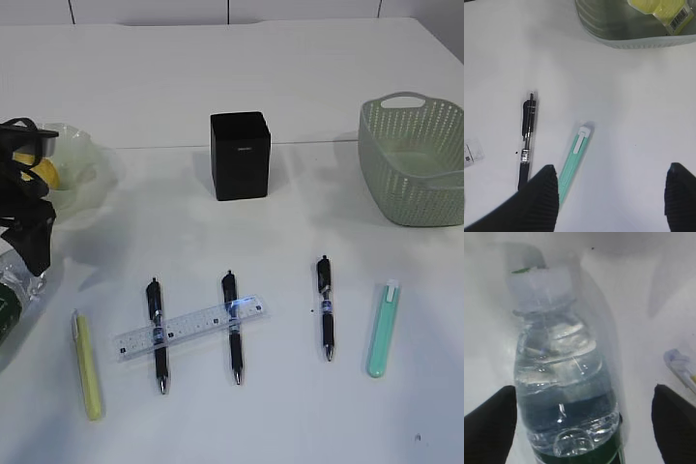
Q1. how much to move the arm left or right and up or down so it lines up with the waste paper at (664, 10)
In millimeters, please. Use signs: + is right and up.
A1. [+68, +60]

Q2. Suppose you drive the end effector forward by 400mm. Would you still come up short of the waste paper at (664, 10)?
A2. No.

